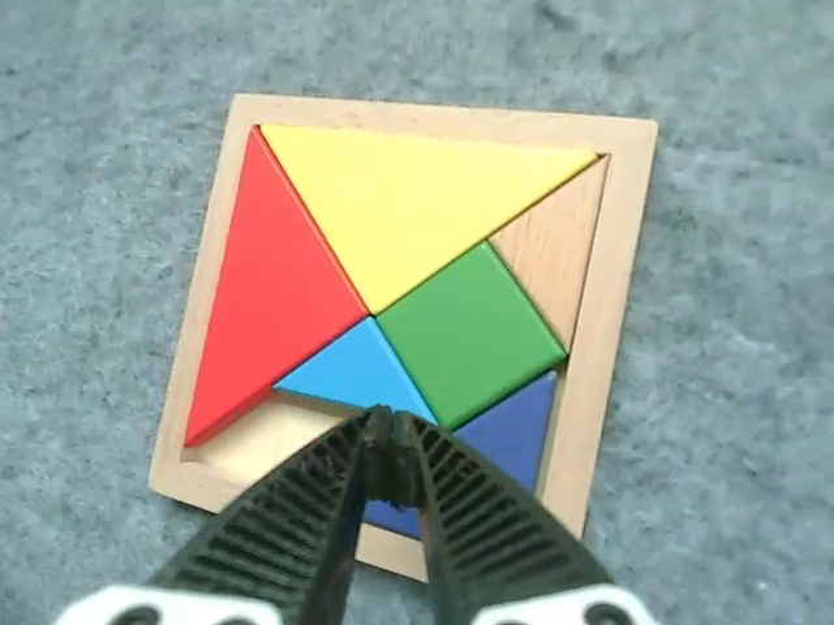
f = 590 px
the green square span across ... 0.035 m.
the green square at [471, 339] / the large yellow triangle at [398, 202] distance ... 0.041 m.
